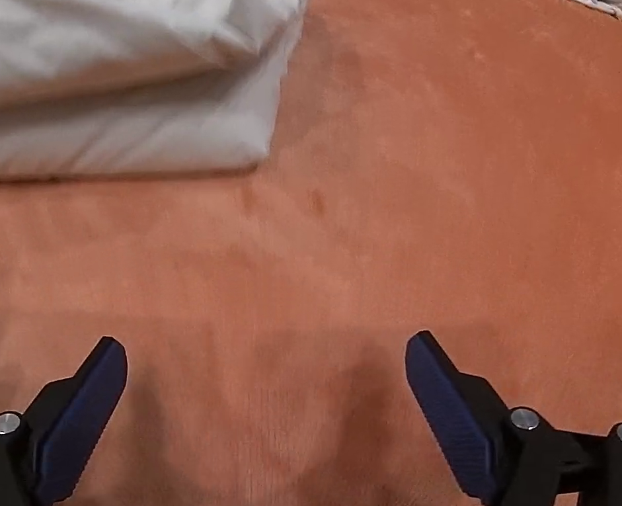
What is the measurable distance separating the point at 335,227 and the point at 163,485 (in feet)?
0.39

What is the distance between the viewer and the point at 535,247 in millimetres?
181

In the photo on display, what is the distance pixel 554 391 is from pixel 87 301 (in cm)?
18.4

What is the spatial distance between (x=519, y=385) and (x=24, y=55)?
9.37 inches

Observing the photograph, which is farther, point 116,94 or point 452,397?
point 116,94

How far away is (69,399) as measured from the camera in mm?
74

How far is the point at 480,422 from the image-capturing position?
0.08m

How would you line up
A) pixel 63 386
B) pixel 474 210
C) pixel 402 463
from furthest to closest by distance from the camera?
pixel 474 210
pixel 402 463
pixel 63 386

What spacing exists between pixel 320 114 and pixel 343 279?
104 mm

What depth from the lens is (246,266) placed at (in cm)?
14.9

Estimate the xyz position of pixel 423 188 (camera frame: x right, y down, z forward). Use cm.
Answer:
(5.6, -3.1, 19.5)

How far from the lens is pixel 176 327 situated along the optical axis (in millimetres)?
131

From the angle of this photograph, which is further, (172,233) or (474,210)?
(474,210)

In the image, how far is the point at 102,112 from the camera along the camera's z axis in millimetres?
154

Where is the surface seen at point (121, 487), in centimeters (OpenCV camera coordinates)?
(-6.0, 7.9, 10.8)

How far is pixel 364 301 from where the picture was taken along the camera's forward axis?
0.15 metres

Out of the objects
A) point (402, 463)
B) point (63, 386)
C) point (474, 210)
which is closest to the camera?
point (63, 386)

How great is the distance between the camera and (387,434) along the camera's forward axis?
12.9 cm

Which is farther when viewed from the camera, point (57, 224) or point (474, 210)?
point (474, 210)

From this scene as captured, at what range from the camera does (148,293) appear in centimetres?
13.6

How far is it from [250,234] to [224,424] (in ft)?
0.24

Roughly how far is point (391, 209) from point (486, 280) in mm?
53

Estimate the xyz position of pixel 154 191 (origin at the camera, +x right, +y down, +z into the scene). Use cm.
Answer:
(-6.7, -2.6, 16.3)
